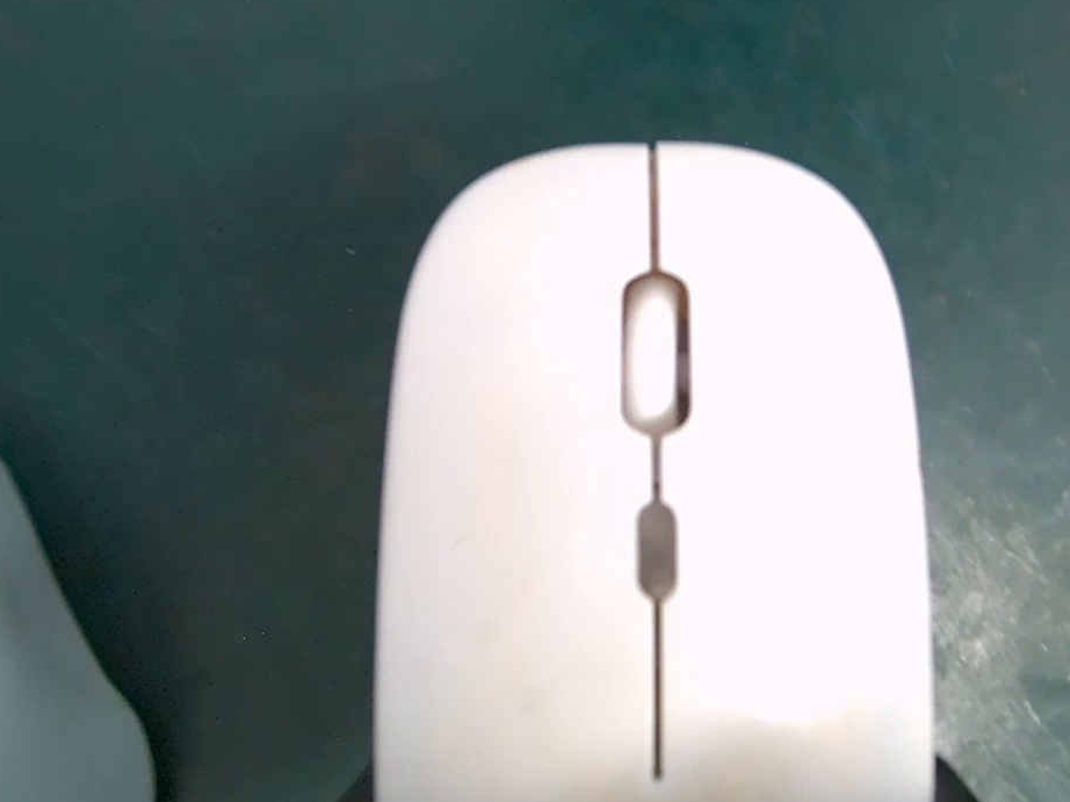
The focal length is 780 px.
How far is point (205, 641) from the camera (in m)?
0.17
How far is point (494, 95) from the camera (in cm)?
18.9
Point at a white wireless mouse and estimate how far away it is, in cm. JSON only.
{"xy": [657, 612], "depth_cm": 7.6}
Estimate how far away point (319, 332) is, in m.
0.18
